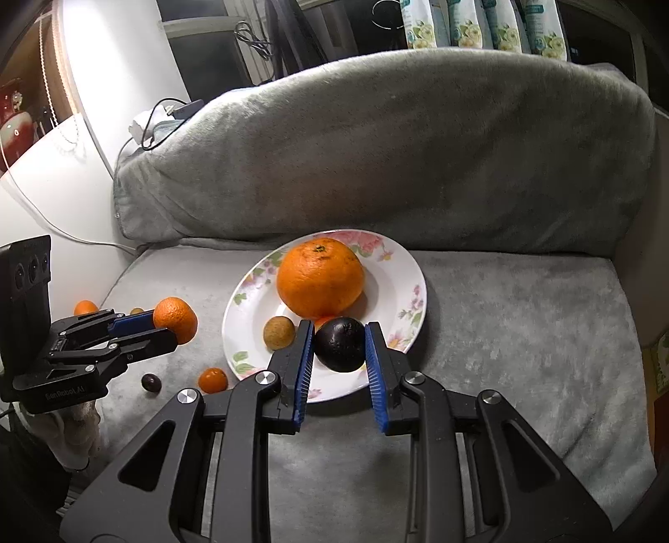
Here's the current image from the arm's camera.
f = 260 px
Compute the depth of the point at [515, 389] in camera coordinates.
133 mm
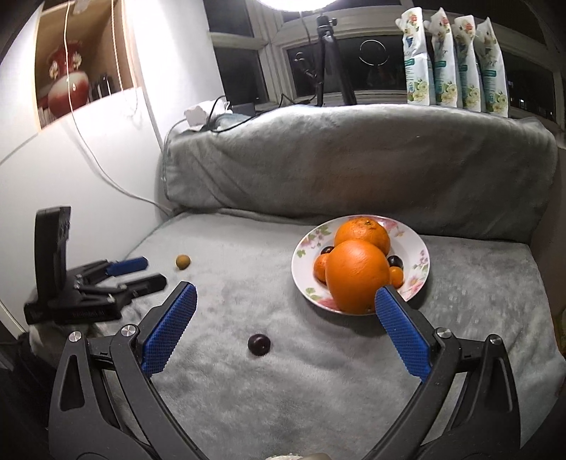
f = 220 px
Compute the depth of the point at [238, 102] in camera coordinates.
904 mm
